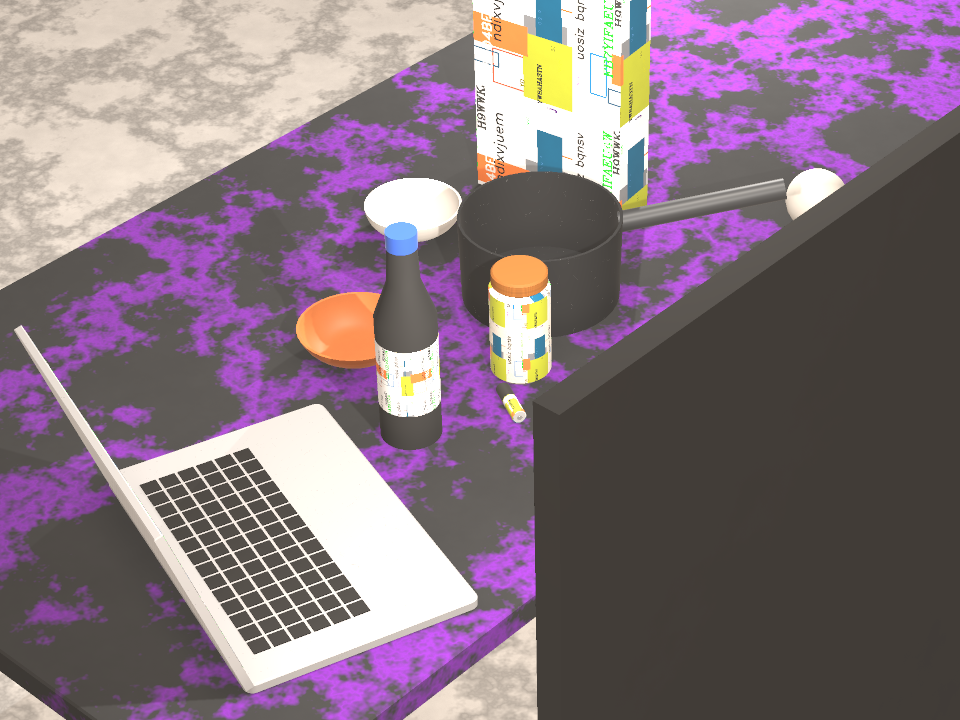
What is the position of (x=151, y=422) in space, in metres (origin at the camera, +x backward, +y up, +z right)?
(-2.316, -0.061, -0.321)

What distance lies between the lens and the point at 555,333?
2411 mm

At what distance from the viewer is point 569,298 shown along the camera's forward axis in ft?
7.837

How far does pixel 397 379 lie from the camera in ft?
7.292

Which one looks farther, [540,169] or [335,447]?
[540,169]

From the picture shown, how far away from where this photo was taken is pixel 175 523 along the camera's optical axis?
217.2cm

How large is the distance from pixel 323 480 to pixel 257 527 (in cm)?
8.7

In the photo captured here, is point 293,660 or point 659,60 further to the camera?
point 659,60

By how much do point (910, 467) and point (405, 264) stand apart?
0.604 metres

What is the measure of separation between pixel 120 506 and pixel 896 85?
1117mm

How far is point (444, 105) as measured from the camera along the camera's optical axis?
2.794m

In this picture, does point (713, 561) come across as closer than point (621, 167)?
Yes

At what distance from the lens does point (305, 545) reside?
214.3cm

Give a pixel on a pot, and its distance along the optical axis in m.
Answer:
(569, 229), 2.521 m

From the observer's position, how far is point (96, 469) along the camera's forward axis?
2.260m

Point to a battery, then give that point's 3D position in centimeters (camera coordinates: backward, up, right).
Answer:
[511, 402], at (-230.5, -4.1, 3.1)

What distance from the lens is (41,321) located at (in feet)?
8.068

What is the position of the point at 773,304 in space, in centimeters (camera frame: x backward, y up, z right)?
(-147.2, 3.4, 18.2)

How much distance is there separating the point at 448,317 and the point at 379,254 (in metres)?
0.141
